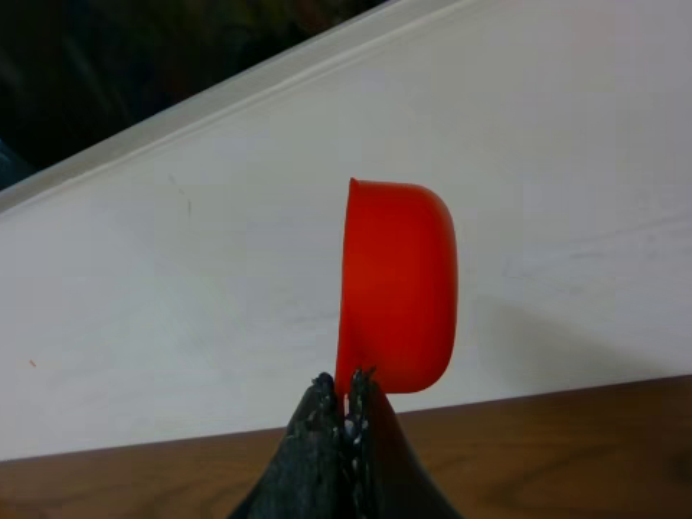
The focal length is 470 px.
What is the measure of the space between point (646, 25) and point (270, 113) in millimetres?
276

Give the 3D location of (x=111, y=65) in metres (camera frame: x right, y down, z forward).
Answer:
(-0.718, -0.594, 1.403)

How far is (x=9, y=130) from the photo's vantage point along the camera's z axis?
111.2 centimetres

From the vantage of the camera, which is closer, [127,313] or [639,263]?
[639,263]

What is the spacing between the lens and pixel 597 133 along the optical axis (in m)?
0.344

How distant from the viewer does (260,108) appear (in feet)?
1.286

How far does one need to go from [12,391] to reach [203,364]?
0.350 meters

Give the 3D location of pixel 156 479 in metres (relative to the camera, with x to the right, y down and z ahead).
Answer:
(-0.241, 0.280, 0.586)

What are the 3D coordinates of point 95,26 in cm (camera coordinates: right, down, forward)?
(-75.3, -70.1, 137.3)

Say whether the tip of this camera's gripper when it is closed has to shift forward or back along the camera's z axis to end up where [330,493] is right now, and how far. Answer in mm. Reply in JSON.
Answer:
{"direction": "back", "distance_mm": 34}

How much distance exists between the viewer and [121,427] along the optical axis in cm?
64.2

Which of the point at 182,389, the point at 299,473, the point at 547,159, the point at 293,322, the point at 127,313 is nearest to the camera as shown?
the point at 299,473

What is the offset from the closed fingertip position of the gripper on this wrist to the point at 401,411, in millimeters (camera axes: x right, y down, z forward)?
(63, 132, 418)

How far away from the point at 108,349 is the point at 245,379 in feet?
0.603

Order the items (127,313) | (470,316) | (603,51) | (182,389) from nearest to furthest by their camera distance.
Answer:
(603,51)
(470,316)
(127,313)
(182,389)

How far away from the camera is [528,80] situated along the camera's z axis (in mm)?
338

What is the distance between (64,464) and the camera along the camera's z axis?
0.700 metres

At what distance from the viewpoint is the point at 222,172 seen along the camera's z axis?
0.426 m

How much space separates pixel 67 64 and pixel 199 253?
1.161 metres

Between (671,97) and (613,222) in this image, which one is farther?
(613,222)

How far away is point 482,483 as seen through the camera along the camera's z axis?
1.330ft

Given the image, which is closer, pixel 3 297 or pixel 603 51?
pixel 603 51

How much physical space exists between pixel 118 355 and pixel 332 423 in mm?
573

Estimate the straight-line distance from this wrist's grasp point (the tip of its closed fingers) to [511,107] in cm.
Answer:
31.9

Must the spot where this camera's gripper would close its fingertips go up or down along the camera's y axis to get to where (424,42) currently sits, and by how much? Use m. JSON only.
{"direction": "up", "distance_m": 0.194}

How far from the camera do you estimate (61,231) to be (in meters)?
0.504

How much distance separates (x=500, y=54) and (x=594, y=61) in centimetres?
6.3
